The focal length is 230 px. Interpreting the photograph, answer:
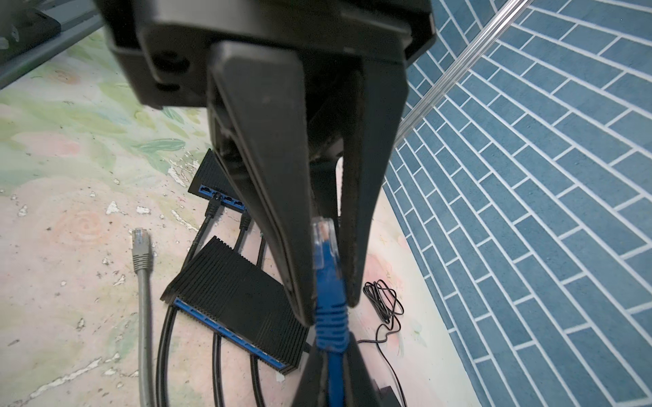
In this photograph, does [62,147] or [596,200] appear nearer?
[62,147]

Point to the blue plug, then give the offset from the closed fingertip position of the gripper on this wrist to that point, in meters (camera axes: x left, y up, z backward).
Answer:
[326,268], offset (0.001, 0.032, 0.013)

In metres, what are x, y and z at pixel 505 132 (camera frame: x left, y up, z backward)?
(-0.413, 0.181, -0.546)

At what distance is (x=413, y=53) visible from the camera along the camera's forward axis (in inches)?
3.61

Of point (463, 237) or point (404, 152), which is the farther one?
point (404, 152)

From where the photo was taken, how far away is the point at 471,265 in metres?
0.527

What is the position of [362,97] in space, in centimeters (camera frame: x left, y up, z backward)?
(-0.9, 3.2, -6.8)

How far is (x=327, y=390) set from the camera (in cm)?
7.3

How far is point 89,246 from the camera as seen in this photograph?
0.679 feet

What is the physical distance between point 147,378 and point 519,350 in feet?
1.837

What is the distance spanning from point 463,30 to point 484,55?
0.297 ft

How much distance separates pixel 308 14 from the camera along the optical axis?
5.7 cm

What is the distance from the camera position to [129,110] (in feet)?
1.051

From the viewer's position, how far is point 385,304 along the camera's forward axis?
389 millimetres

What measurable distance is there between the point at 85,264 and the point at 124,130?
18.3cm

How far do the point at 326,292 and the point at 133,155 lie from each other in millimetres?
333

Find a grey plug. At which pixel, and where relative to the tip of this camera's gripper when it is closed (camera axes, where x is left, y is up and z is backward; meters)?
(141, 247), offset (0.185, 0.020, -0.129)

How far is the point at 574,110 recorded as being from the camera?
1.499ft

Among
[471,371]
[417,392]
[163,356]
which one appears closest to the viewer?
[163,356]
